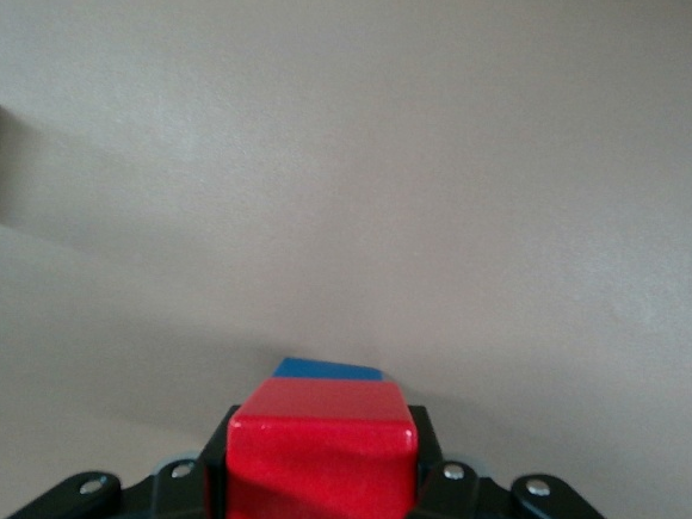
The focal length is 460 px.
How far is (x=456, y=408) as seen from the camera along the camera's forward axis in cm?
23.1

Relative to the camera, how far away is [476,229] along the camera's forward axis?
23.0cm

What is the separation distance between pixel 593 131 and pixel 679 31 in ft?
0.219

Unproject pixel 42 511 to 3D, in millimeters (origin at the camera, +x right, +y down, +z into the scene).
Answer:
(-66, 55, 102)

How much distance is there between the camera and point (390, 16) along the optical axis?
0.231m

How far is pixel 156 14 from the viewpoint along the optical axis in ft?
0.771

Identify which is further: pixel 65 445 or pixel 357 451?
pixel 65 445

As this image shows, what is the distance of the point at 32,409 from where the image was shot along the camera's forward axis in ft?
0.779

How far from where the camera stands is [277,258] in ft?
0.765

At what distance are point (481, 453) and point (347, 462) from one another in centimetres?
13.7

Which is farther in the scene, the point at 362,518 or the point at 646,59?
the point at 646,59

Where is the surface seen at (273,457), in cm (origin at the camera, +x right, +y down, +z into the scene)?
(-1.9, 5.2, 12.1)

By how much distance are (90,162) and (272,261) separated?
0.344ft

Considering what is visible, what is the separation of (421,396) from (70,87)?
23.6cm

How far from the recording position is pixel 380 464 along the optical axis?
0.121 metres

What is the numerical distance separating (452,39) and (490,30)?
20 millimetres

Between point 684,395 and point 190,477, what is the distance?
240 mm

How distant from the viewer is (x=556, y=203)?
0.750 ft

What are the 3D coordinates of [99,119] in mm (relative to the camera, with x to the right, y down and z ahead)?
(-124, -70, 236)

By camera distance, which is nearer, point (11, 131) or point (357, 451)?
point (357, 451)

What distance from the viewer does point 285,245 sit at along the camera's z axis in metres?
0.233
